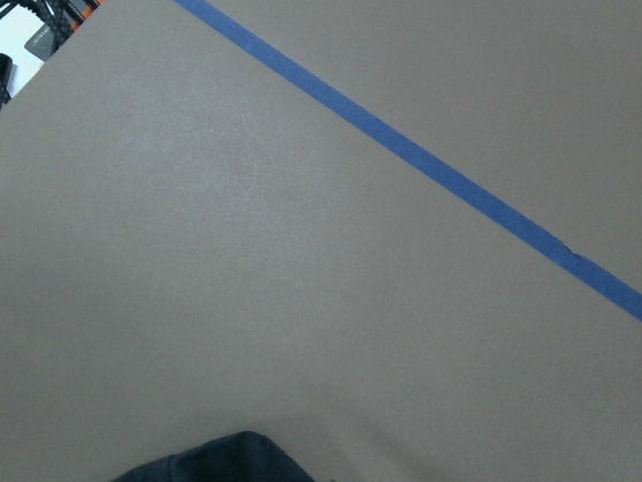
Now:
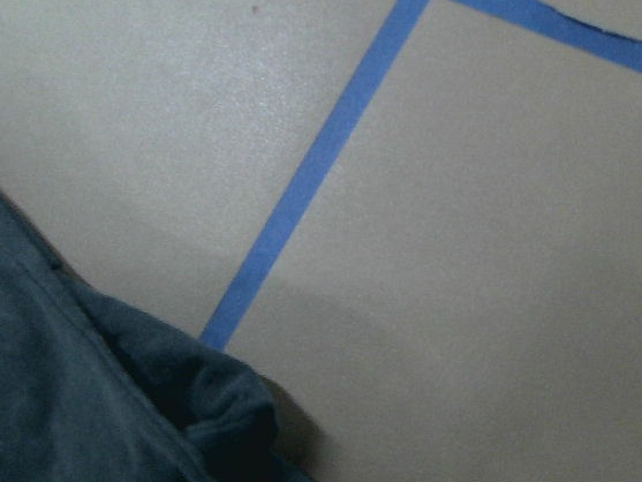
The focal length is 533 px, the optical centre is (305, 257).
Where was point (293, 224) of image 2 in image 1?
out of view
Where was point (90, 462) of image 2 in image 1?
out of view
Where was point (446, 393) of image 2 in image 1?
out of view
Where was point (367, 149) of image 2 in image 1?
out of view
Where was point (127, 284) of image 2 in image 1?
out of view
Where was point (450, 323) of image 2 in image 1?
out of view
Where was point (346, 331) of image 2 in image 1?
out of view
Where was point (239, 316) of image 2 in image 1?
out of view
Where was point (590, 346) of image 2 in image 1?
out of view
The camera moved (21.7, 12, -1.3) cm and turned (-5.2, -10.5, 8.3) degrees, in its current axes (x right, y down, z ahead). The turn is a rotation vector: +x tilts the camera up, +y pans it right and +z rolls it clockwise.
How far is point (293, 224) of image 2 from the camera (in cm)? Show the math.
Same point in image 1: out of view, so can't triangulate
Depth ≈ 17.9 cm
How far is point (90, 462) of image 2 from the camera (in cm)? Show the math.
Same point in image 1: out of view, so can't triangulate
Depth ≈ 17.5 cm
